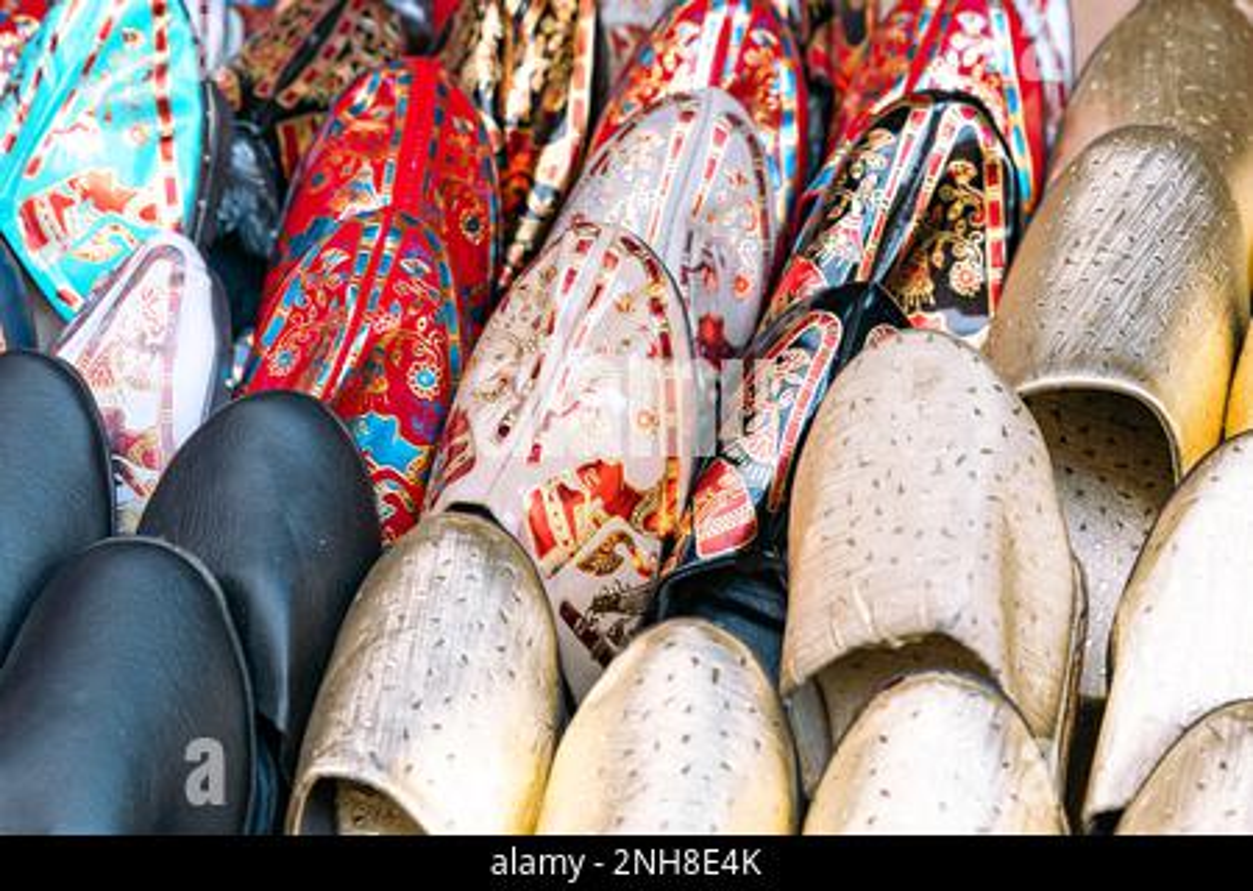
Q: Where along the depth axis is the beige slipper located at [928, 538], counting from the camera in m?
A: 1.45 m, roughly.
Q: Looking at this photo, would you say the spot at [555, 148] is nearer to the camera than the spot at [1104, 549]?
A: no
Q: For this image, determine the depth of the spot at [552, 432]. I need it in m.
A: 1.63 m or so.
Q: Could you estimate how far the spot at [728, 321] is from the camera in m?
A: It's roughly 1.77 m from the lens.
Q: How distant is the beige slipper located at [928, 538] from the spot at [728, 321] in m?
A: I'd say 0.35 m.
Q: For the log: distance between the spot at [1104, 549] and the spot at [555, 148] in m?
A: Roughly 0.44 m.
